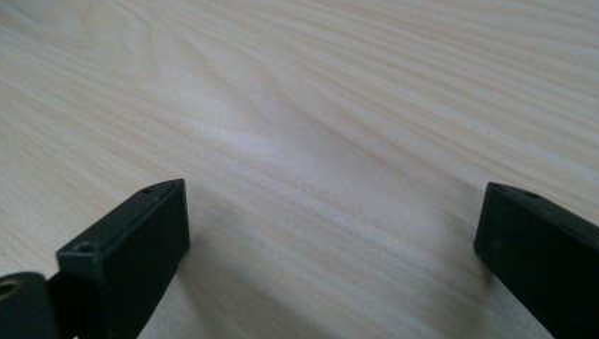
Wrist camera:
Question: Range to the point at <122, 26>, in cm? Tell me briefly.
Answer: The point at <122, 26> sits 14.6cm from the camera.

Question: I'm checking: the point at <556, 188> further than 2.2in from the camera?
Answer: Yes

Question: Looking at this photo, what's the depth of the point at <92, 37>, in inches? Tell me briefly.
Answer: The point at <92, 37> has a depth from the camera of 5.6in.

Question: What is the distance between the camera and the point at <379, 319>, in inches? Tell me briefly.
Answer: The camera sees the point at <379, 319> at a depth of 3.5in.

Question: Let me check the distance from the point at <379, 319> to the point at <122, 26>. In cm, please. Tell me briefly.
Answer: A straight line from the point at <379, 319> to the point at <122, 26> would be 16.4cm long.

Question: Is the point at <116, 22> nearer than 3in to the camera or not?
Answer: No

